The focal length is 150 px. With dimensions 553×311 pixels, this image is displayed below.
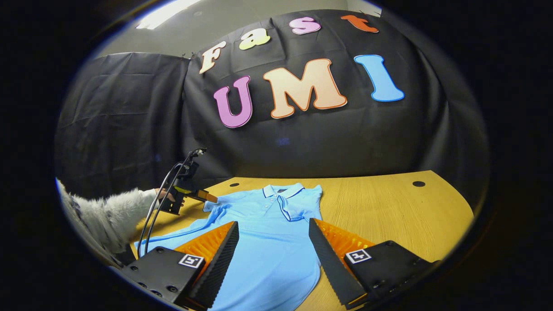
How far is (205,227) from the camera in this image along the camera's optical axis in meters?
0.337

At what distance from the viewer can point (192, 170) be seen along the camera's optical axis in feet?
1.293

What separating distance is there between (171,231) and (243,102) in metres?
0.755

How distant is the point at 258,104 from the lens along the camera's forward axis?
28.46 inches

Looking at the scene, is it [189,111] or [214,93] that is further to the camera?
[189,111]

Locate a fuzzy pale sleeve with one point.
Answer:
[113, 210]

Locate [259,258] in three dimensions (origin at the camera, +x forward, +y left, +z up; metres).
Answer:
(0.217, 0.032, -0.232)

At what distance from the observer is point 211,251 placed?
0.246ft

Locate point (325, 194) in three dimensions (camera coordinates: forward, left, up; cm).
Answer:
(47.5, -17.4, -15.7)

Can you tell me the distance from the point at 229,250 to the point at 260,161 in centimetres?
71.6

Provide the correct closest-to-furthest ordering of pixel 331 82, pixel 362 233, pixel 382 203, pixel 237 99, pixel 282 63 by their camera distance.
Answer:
pixel 362 233
pixel 382 203
pixel 331 82
pixel 282 63
pixel 237 99

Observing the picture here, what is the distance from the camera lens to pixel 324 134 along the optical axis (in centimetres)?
62.7

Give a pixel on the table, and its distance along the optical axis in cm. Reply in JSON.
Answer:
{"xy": [390, 210], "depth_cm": 26.9}

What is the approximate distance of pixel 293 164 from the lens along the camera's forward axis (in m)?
0.729

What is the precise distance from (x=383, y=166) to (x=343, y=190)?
10.67 inches

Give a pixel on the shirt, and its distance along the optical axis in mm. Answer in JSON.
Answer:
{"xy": [272, 247], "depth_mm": 251}

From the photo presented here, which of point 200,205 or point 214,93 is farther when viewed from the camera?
point 214,93

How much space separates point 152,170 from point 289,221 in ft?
2.912

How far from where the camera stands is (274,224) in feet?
1.106

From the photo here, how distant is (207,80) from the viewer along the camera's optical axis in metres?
0.811
